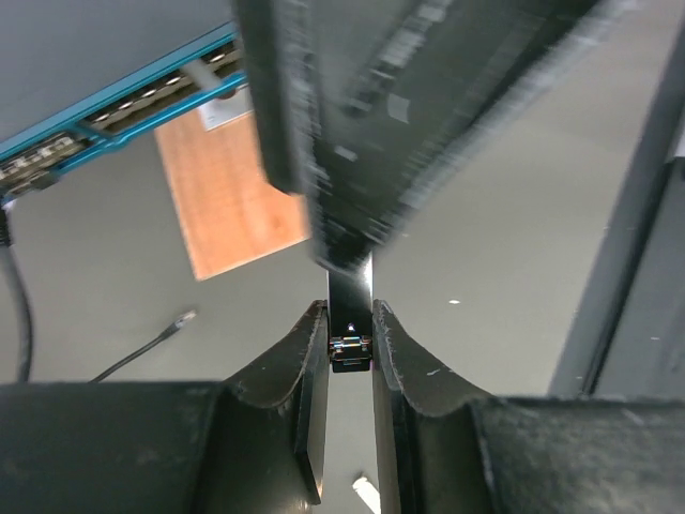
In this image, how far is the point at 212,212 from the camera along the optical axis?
1.632 ft

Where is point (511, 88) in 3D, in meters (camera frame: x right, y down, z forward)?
(0.029, -0.030, 0.074)

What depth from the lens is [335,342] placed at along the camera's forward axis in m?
0.129

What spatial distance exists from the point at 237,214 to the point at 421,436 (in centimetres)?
47.2

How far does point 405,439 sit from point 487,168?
456mm

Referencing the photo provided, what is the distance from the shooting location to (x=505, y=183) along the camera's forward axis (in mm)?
459

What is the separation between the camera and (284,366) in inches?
3.47

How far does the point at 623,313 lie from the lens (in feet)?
1.380

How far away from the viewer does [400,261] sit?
465mm

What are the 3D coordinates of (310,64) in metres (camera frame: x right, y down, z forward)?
(-0.007, -0.036, 0.077)

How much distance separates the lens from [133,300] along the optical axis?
1.672 feet

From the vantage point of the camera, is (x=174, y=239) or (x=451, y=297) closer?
(x=451, y=297)

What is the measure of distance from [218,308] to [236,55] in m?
0.338

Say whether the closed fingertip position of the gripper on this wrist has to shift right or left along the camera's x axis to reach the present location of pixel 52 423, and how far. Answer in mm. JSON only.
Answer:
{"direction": "left", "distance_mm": 24}

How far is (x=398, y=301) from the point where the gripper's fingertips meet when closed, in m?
0.316

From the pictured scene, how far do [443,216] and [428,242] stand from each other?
0.033 meters

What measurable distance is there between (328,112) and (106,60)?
0.566 ft

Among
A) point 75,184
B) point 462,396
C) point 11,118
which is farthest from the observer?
point 75,184

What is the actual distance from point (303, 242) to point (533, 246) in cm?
25.2

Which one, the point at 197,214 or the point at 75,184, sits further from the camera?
the point at 75,184

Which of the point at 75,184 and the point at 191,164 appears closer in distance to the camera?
the point at 191,164

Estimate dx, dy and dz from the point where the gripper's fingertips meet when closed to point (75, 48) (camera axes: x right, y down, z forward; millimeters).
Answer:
(-133, -120, 50)

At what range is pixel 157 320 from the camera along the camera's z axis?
1.640 ft

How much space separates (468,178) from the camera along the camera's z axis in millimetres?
466

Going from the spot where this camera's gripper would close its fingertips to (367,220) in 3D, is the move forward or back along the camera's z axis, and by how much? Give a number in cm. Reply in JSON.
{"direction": "back", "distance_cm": 5.7}

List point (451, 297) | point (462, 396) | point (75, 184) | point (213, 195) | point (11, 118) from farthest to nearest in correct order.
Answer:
point (75, 184) → point (213, 195) → point (451, 297) → point (11, 118) → point (462, 396)

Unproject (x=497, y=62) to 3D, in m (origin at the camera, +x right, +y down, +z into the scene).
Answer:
(0.026, -0.035, 0.074)
